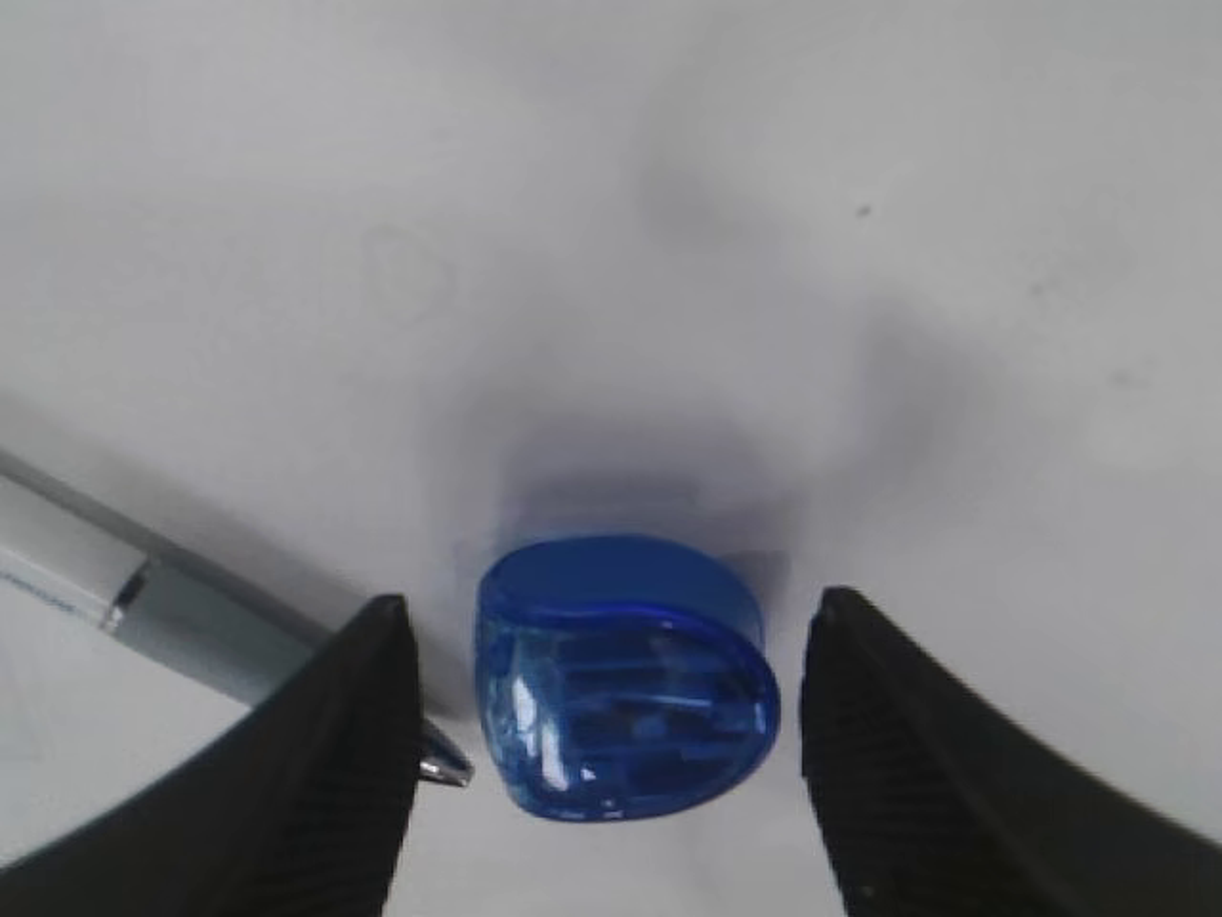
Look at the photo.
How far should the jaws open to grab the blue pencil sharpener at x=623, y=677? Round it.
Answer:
4 centimeters
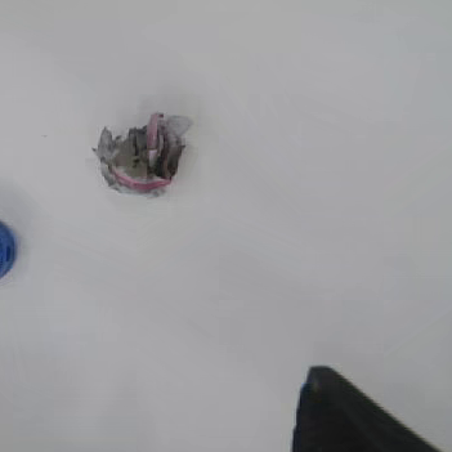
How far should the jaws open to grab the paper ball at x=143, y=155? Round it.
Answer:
4 centimeters
